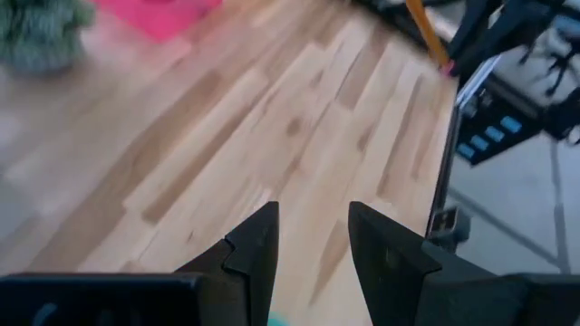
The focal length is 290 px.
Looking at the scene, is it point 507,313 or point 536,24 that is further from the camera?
point 536,24

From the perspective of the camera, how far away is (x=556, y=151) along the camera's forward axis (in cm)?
216.8

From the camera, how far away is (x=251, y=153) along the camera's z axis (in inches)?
15.69

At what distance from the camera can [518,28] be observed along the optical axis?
27.3 centimetres

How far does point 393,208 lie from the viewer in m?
0.437

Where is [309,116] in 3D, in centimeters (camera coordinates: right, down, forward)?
(2.8, -7.7, 46.1)

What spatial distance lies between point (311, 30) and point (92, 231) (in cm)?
48.2

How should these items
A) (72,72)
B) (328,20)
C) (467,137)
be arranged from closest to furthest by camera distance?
(72,72)
(328,20)
(467,137)

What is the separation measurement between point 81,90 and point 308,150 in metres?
0.302

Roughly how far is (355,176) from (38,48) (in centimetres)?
39.9

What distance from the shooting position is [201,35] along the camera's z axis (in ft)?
1.510

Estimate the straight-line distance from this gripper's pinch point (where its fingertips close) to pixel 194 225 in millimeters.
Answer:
260

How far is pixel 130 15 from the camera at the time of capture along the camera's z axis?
1.343 feet

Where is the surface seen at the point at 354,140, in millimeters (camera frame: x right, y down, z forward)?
(101, -40, 471)

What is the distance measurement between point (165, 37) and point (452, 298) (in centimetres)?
48.4

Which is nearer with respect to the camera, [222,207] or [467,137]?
[222,207]

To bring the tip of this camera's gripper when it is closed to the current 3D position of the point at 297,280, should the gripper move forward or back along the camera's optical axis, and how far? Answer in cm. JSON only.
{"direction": "forward", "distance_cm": 23.6}

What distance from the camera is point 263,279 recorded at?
73mm

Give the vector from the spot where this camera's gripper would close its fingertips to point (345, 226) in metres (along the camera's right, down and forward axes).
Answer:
(0.063, 0.064, 0.288)

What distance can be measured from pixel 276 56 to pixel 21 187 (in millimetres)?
381

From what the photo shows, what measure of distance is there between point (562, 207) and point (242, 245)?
8.363ft

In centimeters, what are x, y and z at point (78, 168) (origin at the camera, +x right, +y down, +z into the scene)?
(-23.4, 0.4, 31.9)

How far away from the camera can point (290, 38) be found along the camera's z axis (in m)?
0.529

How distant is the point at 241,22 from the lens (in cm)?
50.5

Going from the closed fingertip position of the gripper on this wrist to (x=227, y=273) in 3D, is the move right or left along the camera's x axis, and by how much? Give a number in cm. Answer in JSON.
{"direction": "left", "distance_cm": 2.3}

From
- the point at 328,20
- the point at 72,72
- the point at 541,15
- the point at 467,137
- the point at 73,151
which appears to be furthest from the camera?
the point at 467,137
